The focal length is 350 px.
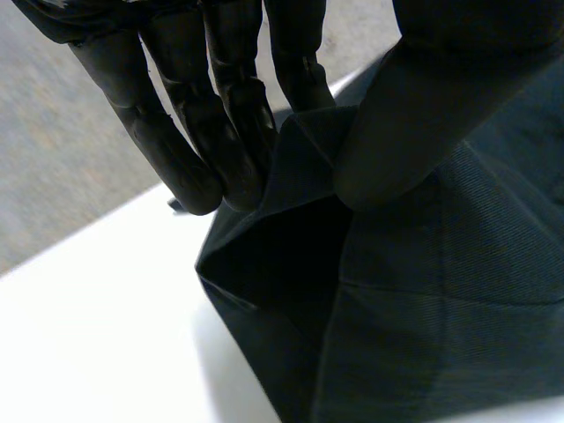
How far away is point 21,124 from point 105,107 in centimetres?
12.2

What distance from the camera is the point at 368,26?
70.8 centimetres

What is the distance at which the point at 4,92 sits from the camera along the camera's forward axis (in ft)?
1.650

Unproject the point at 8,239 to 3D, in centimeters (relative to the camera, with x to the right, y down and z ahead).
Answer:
(-45.8, 4.1, 57.1)

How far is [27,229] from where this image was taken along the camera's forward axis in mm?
581

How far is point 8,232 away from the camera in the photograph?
568 millimetres

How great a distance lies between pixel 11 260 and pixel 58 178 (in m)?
0.165

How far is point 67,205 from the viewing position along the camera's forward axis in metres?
0.595

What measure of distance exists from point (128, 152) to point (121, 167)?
1.23 inches

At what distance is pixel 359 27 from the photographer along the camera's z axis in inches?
27.48

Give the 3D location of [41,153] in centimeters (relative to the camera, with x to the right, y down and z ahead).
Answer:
(-38.7, -9.8, 55.1)

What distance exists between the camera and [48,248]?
602 mm

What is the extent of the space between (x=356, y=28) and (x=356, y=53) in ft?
0.151

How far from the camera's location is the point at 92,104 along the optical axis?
55.8 centimetres

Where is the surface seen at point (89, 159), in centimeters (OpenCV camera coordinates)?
(-32.9, -9.4, 58.5)

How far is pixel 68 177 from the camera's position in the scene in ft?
1.903
